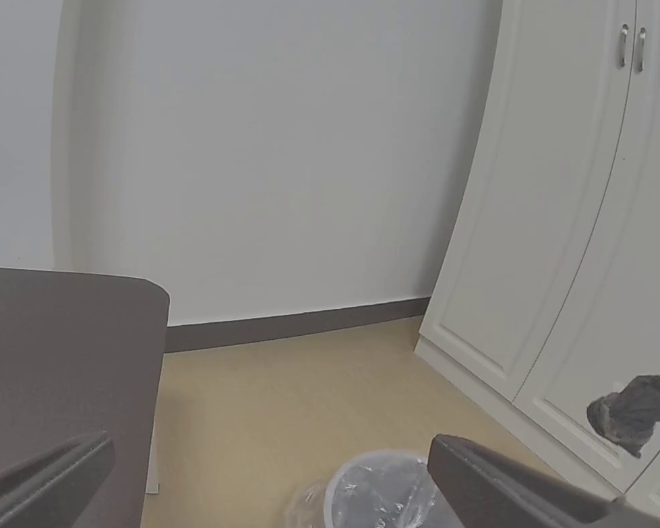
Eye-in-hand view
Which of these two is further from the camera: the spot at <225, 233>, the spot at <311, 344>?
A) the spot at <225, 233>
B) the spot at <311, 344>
B

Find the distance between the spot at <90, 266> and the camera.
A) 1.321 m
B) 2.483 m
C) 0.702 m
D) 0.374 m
C

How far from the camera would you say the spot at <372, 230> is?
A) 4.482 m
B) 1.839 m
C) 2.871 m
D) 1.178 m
D

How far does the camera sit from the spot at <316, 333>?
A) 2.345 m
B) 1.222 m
B

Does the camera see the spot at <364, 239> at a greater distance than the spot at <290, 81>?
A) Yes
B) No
A

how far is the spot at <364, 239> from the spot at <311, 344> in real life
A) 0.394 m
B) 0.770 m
A

